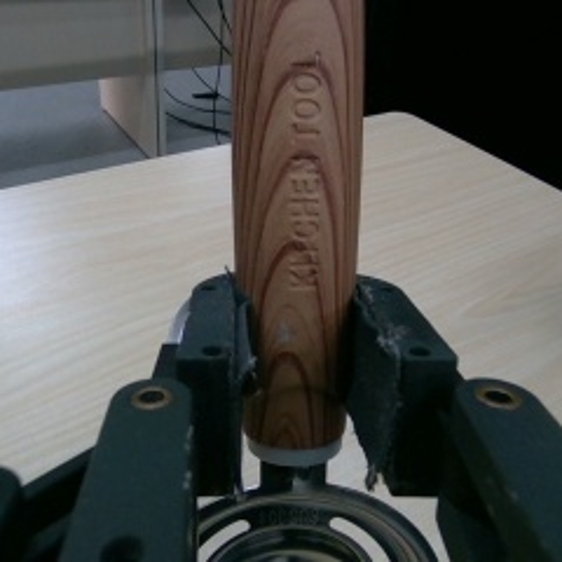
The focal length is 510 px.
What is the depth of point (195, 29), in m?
1.982
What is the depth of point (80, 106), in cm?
268.5
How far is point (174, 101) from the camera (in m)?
2.846
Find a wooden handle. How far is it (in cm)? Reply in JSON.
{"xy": [298, 209], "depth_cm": 9.3}
